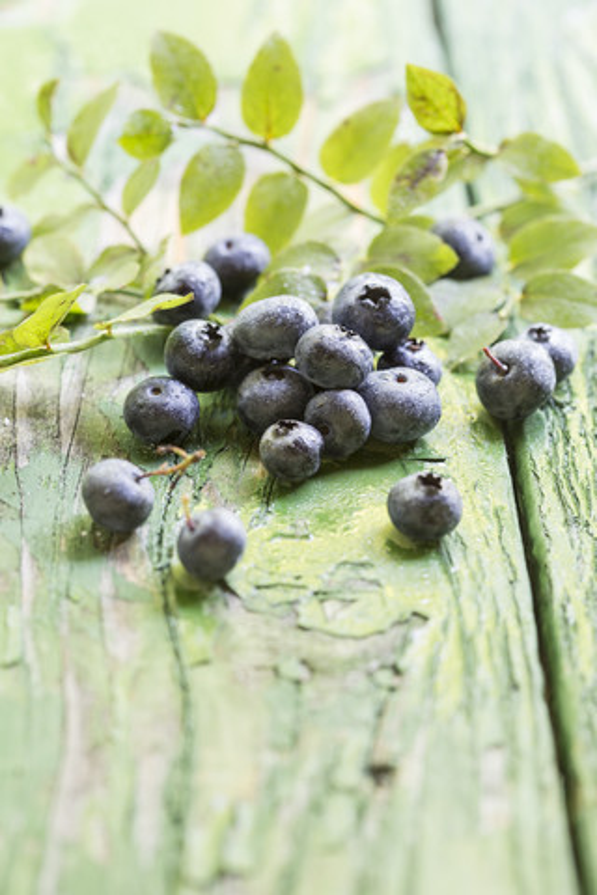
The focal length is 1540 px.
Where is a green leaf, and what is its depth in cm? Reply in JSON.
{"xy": [273, 90], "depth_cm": 21.1}
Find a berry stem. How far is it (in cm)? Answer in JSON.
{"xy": [290, 165], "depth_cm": 21.7}
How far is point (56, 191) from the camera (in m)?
0.25
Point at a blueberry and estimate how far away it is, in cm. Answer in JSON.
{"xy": [273, 327], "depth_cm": 19.1}
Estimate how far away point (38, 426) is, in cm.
19.9
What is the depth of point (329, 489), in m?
0.19
